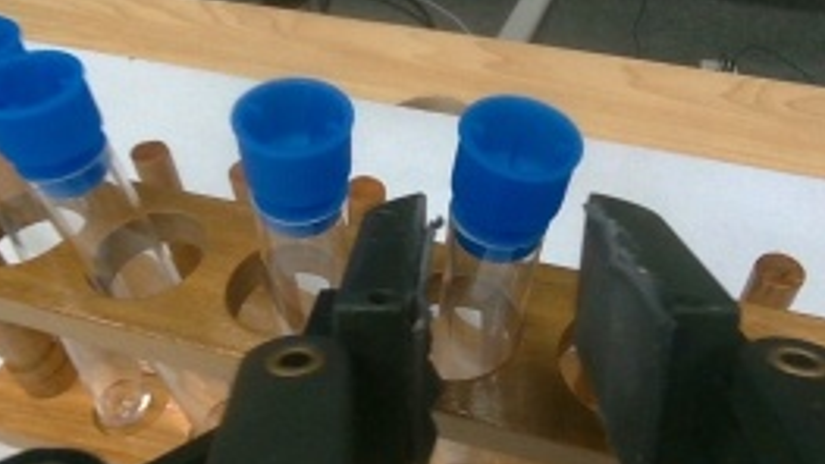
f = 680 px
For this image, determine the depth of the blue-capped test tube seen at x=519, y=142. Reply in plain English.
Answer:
I'd estimate 0.078 m.
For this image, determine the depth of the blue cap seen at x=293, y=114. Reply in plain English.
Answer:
I'd estimate 0.096 m.
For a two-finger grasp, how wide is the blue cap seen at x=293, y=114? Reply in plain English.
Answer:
0.014 m, roughly.
